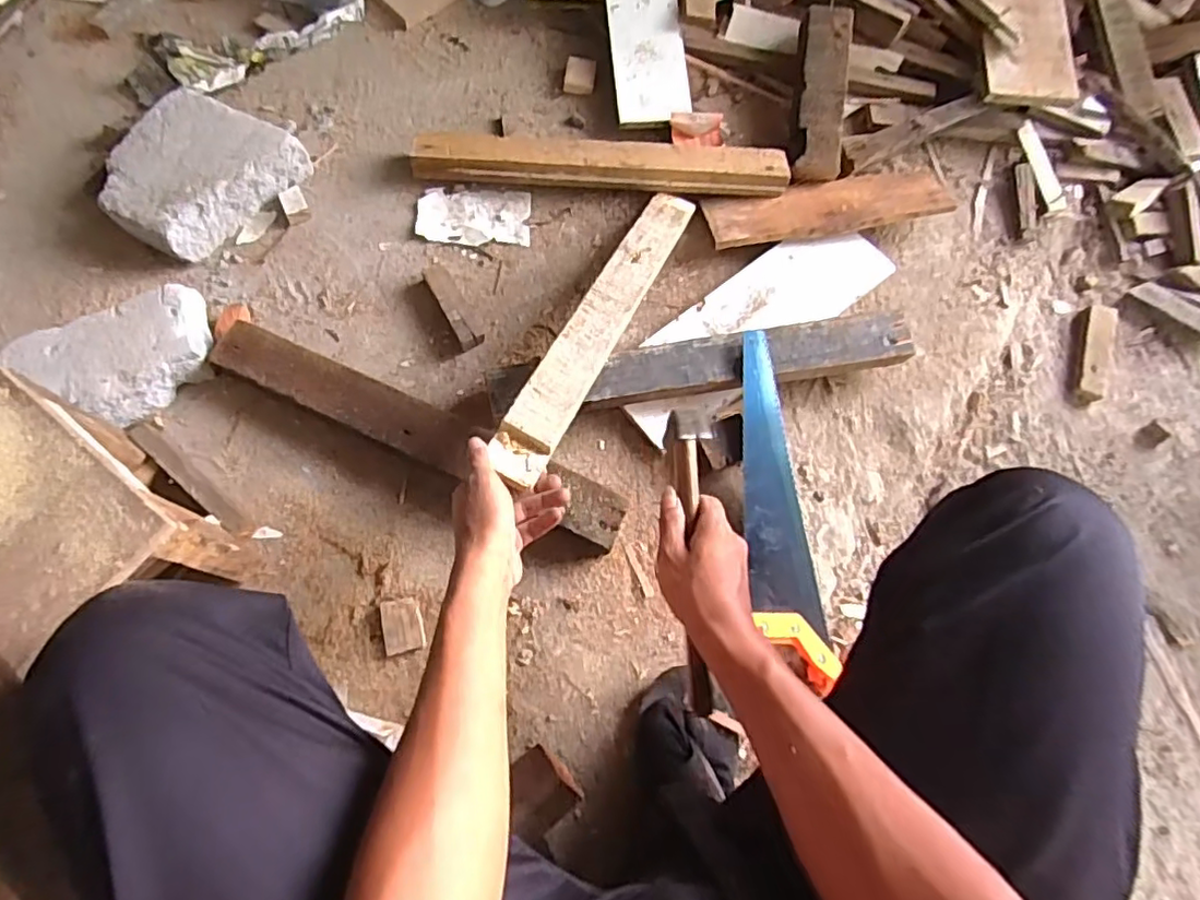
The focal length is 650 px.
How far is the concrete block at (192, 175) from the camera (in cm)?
83.2
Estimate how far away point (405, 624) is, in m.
0.677
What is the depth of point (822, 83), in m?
0.873
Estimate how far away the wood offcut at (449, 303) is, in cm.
80.2
